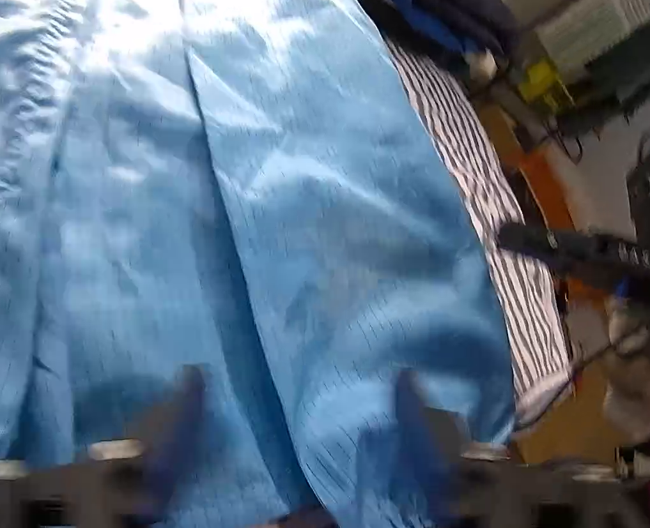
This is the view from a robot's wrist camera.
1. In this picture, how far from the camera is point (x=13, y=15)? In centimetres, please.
12.6 cm.
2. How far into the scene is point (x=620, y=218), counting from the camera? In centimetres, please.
245.7 cm.
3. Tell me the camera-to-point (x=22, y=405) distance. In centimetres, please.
8.6 cm.
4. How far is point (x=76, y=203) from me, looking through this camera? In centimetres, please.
13.3 cm.
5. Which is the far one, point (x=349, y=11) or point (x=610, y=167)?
Point (x=610, y=167).
